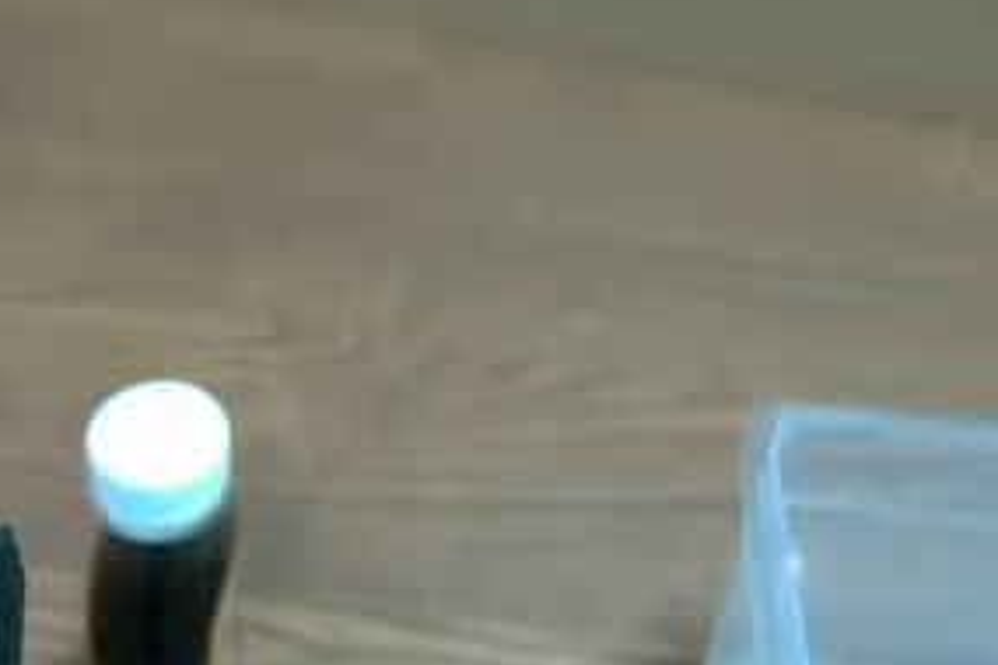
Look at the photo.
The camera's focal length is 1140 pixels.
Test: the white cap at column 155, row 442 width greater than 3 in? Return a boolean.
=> False
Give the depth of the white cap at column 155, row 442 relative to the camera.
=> Around 9.6 in.
